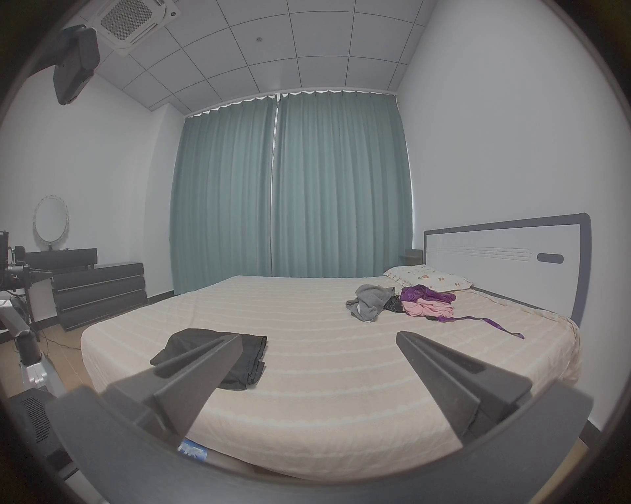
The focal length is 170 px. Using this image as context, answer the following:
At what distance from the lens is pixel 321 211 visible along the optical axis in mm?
1892

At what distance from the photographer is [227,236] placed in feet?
6.478

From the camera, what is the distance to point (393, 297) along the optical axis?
31.74 inches

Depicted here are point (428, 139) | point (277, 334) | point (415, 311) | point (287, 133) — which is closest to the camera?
point (277, 334)

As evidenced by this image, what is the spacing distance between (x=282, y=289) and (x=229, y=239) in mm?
1206

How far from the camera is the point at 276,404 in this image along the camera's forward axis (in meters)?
0.268

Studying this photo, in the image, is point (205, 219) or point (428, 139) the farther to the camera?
point (205, 219)

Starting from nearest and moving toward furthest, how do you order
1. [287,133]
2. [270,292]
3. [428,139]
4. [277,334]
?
[277,334] < [270,292] < [428,139] < [287,133]

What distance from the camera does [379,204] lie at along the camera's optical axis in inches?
73.01

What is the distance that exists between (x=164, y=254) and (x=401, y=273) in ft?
9.473

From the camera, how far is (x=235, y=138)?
1900mm

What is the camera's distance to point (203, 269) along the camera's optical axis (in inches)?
80.15

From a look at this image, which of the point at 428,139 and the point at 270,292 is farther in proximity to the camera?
the point at 428,139

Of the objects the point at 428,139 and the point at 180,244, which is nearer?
the point at 428,139

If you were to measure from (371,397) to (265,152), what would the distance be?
234.3cm

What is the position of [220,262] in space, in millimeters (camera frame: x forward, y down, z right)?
(2005, 123, -1206)

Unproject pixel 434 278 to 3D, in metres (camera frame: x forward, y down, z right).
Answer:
(0.976, 0.173, 0.786)

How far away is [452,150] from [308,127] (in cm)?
164.4

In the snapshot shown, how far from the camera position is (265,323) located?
2.106 ft

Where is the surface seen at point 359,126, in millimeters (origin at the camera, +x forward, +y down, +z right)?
(1805, -1581, 550)

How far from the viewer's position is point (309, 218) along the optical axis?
1.904m

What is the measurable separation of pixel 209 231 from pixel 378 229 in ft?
6.887

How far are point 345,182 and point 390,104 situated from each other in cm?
141.9
